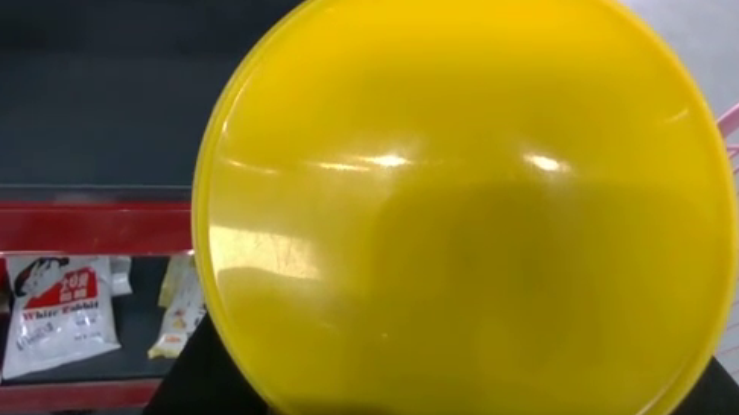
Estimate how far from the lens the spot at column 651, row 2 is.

224.0 cm

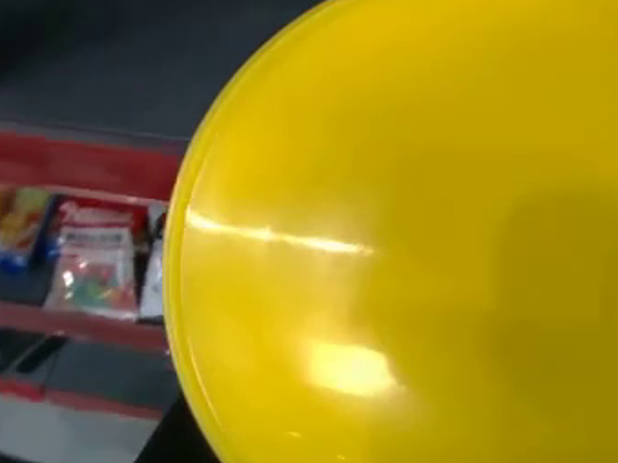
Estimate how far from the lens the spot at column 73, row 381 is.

128.3 cm

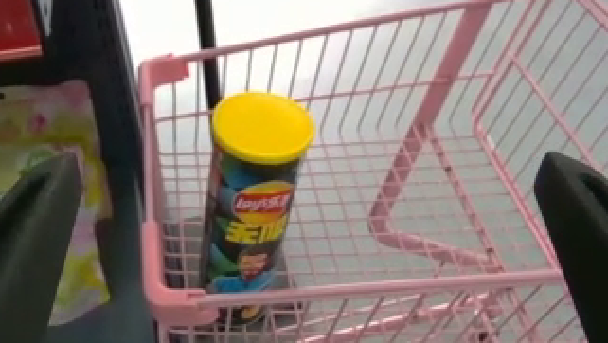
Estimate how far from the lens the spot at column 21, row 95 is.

61.5 cm

